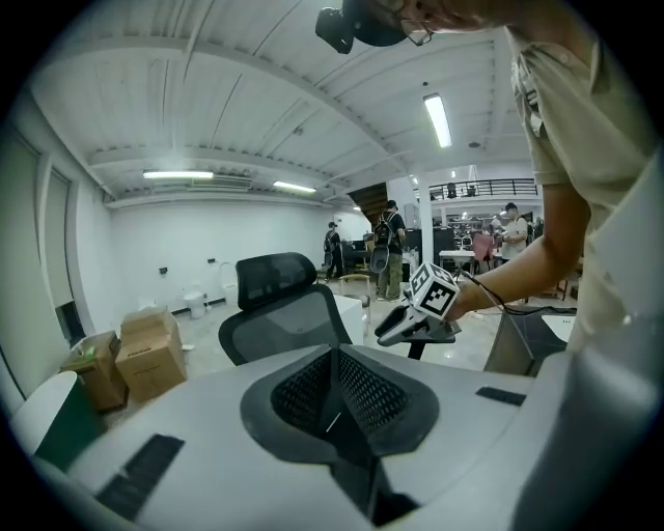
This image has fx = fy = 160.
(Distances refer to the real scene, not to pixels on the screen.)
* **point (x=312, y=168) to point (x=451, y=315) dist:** 3.8 meters
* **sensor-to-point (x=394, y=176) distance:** 3.4 meters
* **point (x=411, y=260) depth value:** 3.2 meters
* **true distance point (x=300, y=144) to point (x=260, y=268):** 2.8 meters
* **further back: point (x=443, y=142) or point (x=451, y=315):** point (x=443, y=142)
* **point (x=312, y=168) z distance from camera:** 3.2 meters
